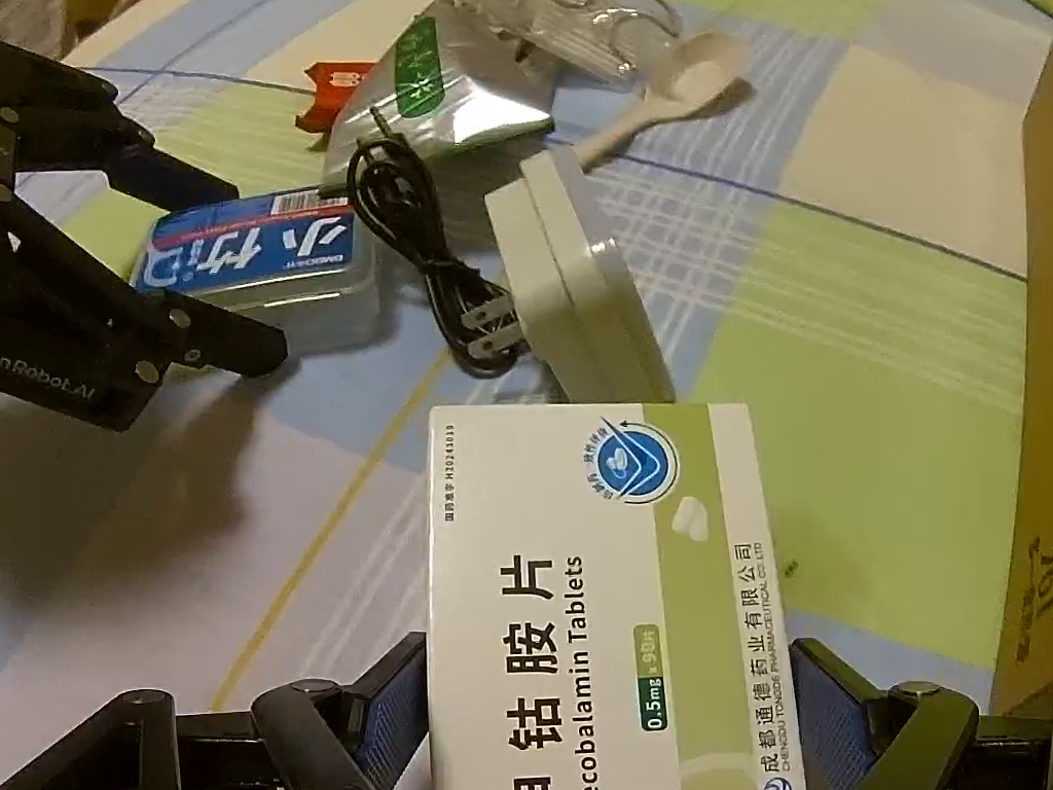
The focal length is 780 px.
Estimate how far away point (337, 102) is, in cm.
28.5
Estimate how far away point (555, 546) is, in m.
0.129
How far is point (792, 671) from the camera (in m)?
0.122
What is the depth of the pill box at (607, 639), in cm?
12.7
